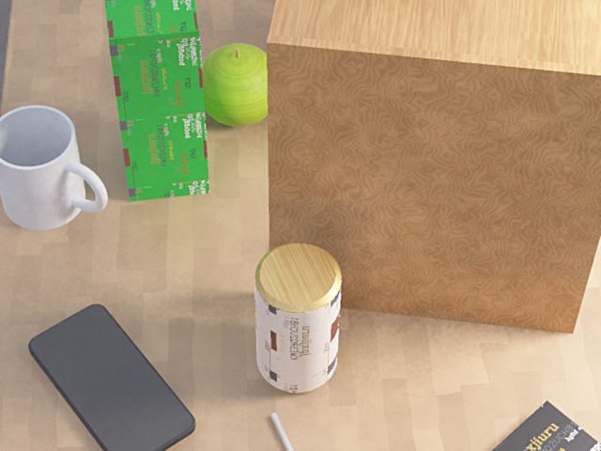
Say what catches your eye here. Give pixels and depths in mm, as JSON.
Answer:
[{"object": "mug", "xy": [51, 182], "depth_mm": 1215}, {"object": "box", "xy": [159, 96], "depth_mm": 1179}]

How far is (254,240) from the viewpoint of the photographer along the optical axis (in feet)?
4.115

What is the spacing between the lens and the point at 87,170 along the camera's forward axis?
47.59 inches

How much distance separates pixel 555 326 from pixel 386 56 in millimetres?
334

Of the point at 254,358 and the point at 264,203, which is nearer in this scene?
the point at 254,358

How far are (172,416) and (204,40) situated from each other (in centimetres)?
43.5

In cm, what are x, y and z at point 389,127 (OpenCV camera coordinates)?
(6.4, -7.1, 102.6)

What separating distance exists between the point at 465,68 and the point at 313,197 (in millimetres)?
186

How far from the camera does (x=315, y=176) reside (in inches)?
42.47

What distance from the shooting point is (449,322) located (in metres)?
1.201

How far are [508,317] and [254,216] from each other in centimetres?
24.5

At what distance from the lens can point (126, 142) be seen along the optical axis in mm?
1217

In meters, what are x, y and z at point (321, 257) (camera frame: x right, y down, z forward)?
(0.016, 0.025, 1.090)

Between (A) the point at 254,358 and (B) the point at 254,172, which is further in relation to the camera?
(B) the point at 254,172

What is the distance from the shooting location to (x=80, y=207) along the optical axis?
124.9cm

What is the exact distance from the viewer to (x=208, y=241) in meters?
1.253

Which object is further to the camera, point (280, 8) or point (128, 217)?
point (128, 217)

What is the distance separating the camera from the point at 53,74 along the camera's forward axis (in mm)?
1378
